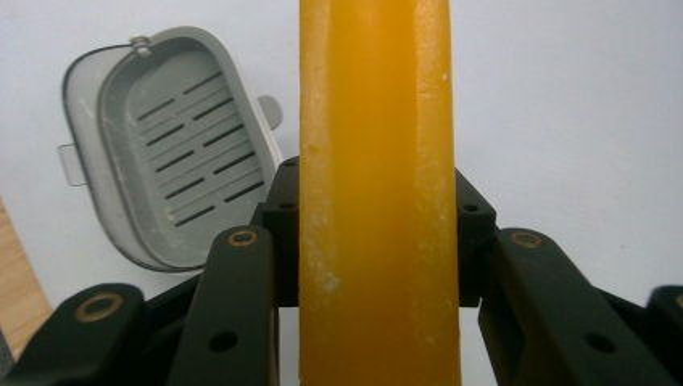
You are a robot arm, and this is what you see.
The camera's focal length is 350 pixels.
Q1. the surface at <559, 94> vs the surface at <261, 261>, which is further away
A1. surface at <559, 94>

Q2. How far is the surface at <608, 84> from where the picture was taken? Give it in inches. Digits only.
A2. 9.8

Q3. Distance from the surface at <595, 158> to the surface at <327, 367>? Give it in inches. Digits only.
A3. 9.9

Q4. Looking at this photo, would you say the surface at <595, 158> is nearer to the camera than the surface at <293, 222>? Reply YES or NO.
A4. NO

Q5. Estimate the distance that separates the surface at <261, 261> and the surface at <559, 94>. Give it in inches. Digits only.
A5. 10.1

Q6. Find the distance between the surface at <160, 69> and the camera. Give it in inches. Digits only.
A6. 7.6

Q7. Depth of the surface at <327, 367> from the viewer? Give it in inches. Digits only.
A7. 2.7

